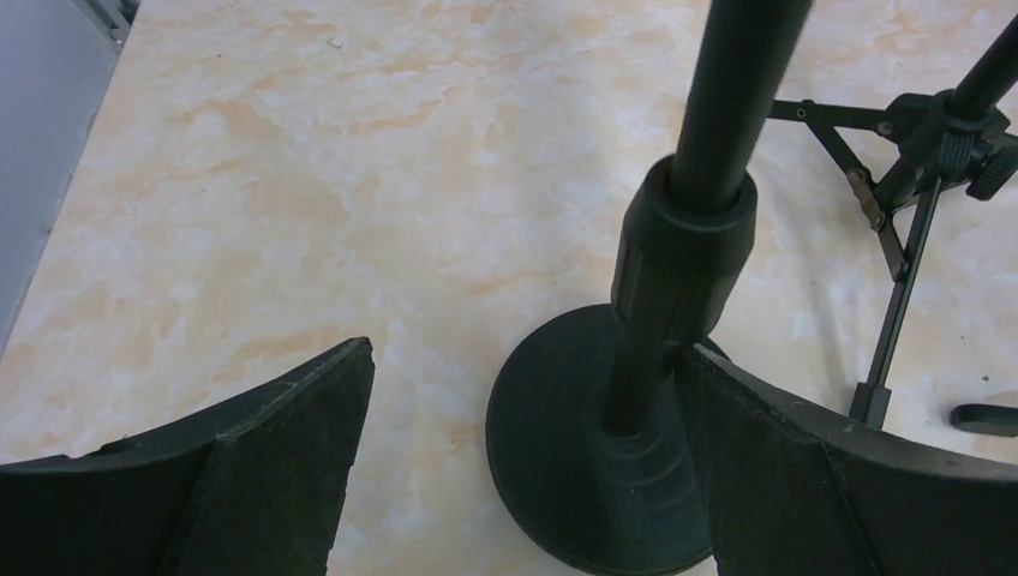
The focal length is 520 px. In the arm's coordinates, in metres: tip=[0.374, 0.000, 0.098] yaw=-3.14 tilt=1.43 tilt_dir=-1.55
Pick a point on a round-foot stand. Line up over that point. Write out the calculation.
Round-foot stand: pixel (599, 492)
Going straight down, the gripper lands at: (531, 426)
Error right in the image ≈ 0.025 m
Error up in the image ≈ -0.026 m
Image right, in the arm's axes = (cos(yaw), sin(yaw)) = (cos(-3.14), sin(-3.14)) = (-1.000, -0.002)
Image up, in the arm's axes = (-sin(yaw), cos(yaw)) = (0.002, -1.000)
Move = error right × image right + error up × image up = 0.025 × (-1.000, -0.002) + (-0.026) × (0.002, -1.000) = (-0.025, 0.026) m
Target = tip + move = (0.374, 0.000) + (-0.025, 0.026) = (0.349, 0.026) m
Length of the move = √((-0.025)² + 0.026²) = 0.036 m
Lined up before the move (within 0.02 m)? 0.036 ≥ 0.02, so no
